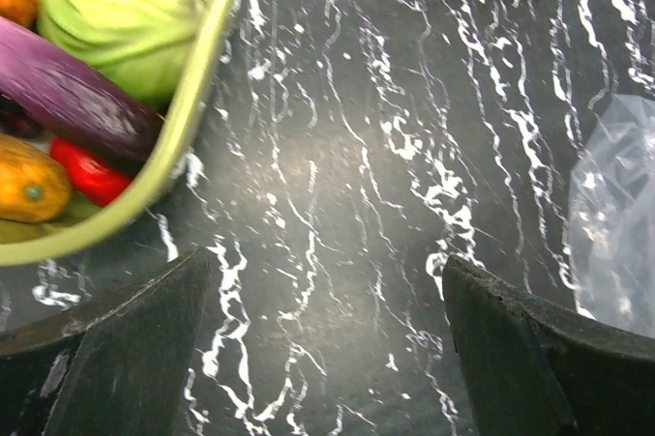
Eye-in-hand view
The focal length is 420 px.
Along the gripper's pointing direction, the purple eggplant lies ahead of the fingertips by 10.9 centimetres.
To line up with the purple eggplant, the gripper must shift left.
